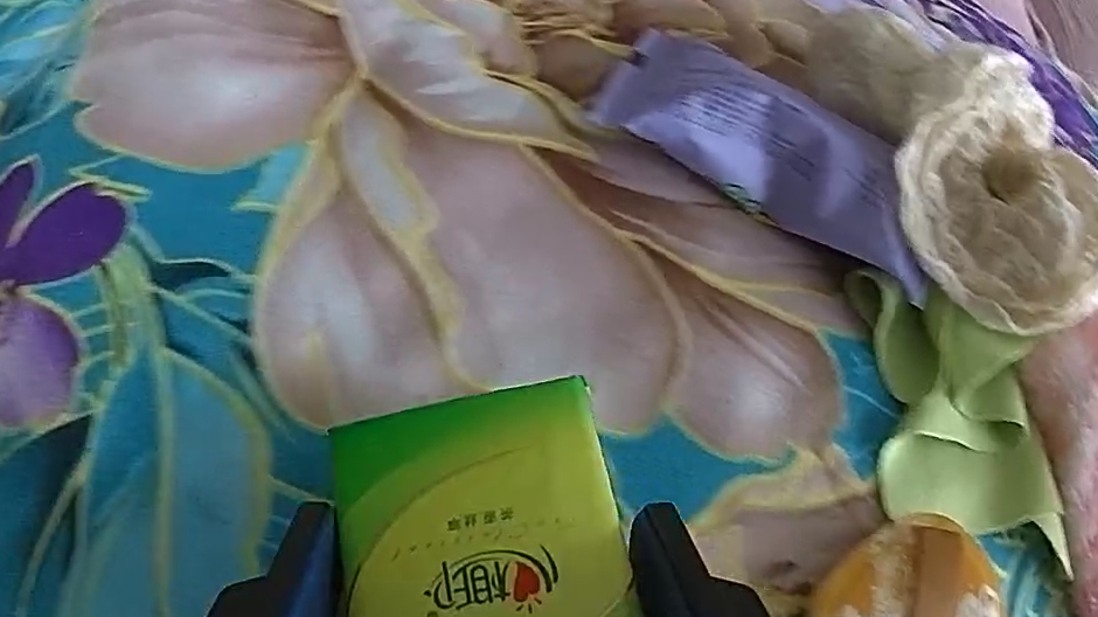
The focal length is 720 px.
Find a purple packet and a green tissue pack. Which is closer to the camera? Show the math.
Purple packet: at (764, 141), depth: about 16.9 cm
Green tissue pack: at (490, 586), depth: about 10.5 cm
Depths: 10.5 < 16.9
Closer: green tissue pack
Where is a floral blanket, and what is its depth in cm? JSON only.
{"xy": [16, 235], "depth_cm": 15.0}
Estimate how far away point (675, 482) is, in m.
0.150
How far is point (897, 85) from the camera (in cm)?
16.6
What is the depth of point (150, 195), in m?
0.161
